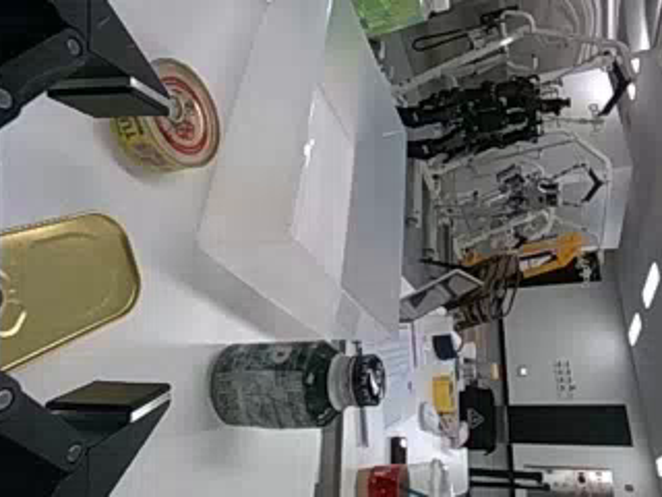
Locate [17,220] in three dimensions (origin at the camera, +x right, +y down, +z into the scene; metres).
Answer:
(-0.163, -0.015, 0.250)

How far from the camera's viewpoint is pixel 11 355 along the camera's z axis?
0.20 meters

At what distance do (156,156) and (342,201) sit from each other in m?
0.35

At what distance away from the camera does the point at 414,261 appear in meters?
3.99

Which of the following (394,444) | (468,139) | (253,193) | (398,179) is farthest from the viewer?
(468,139)

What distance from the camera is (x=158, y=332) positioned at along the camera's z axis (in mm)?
325

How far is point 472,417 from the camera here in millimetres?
1696

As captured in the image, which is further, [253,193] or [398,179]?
[398,179]

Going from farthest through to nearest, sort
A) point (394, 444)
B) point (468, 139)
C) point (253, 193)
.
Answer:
point (468, 139), point (394, 444), point (253, 193)

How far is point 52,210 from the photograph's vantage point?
10.50 inches

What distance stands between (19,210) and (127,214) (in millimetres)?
68

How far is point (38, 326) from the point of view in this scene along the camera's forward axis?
0.21m

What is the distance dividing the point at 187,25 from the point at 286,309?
0.905 feet

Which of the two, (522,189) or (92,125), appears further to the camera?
(522,189)

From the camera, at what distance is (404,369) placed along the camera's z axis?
1145mm

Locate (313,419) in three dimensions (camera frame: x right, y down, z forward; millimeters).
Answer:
(-12, 125, 330)

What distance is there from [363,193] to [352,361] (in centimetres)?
36.5

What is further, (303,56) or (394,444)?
(394,444)

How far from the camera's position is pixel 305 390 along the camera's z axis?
12.78 inches

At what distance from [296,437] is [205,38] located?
0.40 meters

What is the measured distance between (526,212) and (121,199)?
4550 millimetres

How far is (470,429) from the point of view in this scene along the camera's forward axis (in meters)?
1.68

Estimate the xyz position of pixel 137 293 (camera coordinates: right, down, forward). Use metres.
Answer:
(-0.103, 0.024, 0.252)
